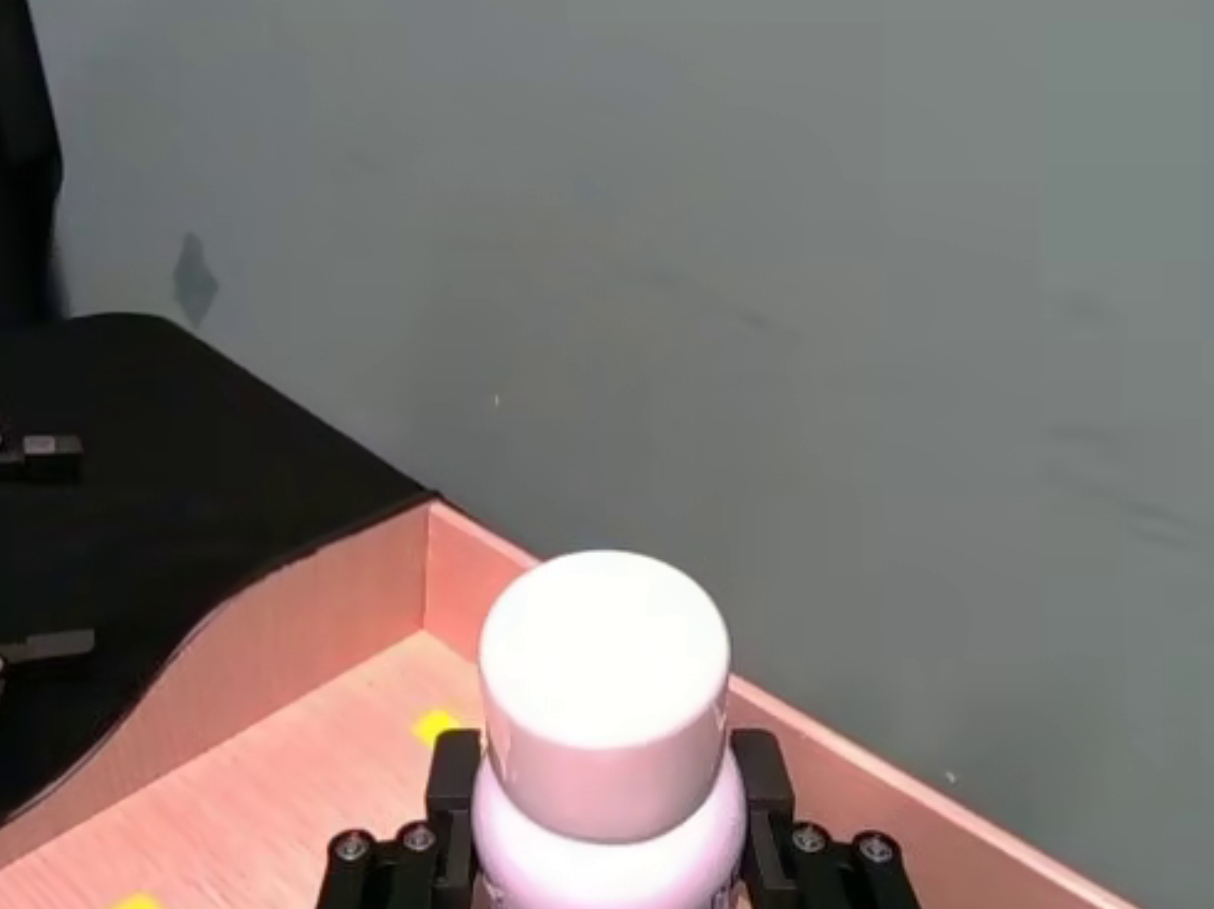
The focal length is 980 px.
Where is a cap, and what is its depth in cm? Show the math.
Position in the image: (603, 650)
Opposite edges: (604, 551), (604, 840)
Size in the image = 840 - 551 = 289 px
Actual size ≈ 4.0 cm
Depth = focal length * actual size / size in the image = 980 * 4.0 / 289 = 13.6 cm
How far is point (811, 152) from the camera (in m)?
0.376
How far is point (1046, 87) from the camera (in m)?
0.313
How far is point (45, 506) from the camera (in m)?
0.551
